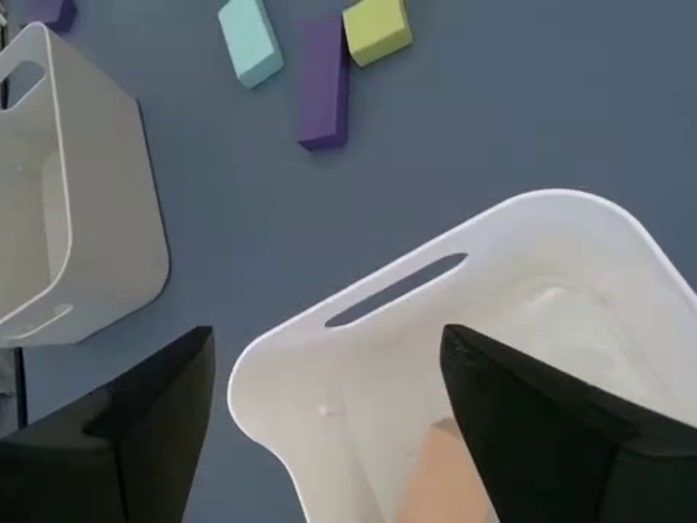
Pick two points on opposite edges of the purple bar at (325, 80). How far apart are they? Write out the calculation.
True size ≈ 2.8 cm
Edge pixels: (301, 80), (348, 81)
Apparent size = √((348 − 301)² + (81 − 80)²) = 47 px
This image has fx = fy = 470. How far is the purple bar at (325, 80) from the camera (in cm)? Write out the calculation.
Distance from the camera = focal length × true size / apparent size = 470 × 2.8 / 47 = 28.0 cm
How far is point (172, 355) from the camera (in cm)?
8.8
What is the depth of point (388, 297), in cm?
23.0
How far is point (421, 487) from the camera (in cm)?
17.5
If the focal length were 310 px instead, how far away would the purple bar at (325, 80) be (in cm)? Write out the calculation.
Distance from the camera = focal length × true size / apparent size = 310 × 2.8 / 47 = 18.5 cm
